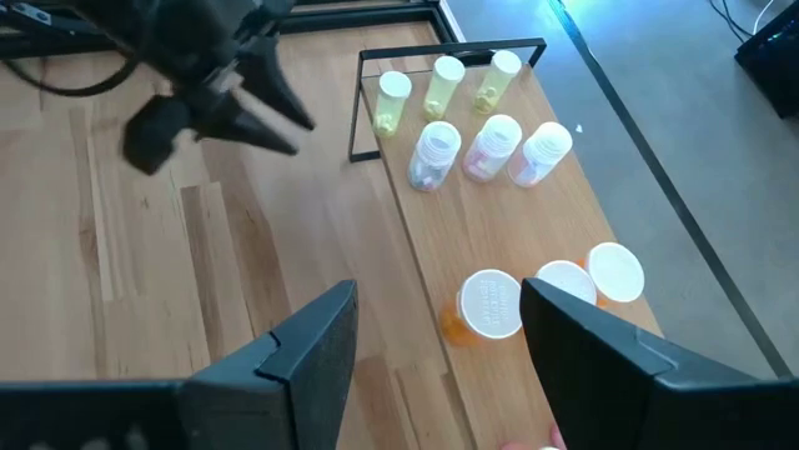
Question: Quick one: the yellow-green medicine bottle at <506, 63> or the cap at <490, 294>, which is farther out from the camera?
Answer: the yellow-green medicine bottle

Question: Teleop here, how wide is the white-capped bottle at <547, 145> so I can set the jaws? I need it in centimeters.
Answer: 3.2 cm

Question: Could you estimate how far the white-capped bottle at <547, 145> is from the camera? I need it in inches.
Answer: 13.3 in

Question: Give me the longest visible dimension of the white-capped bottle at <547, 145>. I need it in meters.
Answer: 0.065 m

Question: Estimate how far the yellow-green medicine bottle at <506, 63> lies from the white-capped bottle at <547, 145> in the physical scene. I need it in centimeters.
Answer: 8.8 cm

